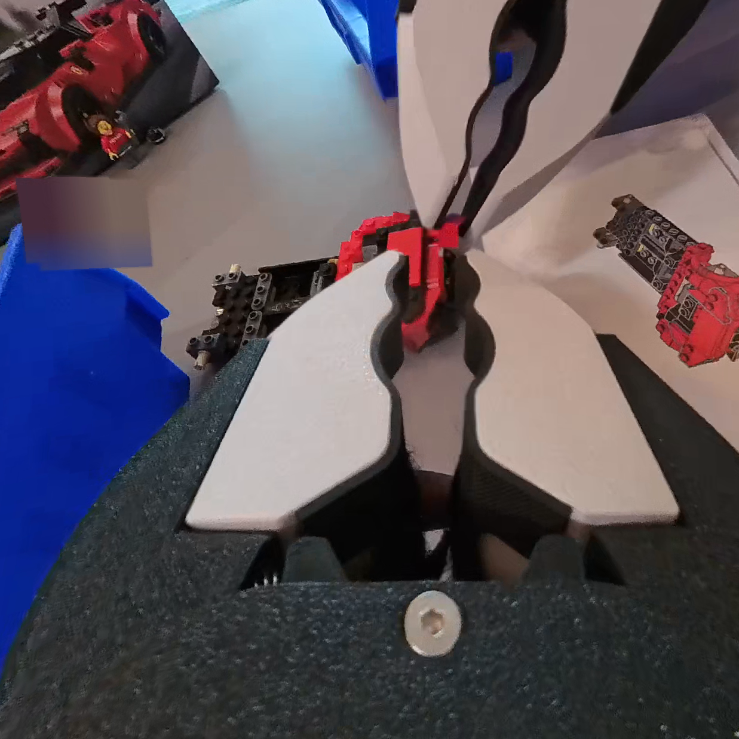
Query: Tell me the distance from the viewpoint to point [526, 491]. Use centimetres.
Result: Close to 6.8 cm.
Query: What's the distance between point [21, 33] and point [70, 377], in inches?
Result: My estimate is 12.3 in.
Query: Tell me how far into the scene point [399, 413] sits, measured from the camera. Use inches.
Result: Its depth is about 3.2 in.
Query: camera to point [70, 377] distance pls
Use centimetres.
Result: Its depth is about 17.0 cm.
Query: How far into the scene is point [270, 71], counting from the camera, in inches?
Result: It's about 16.0 in away.
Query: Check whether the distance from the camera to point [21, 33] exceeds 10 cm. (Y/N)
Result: Y
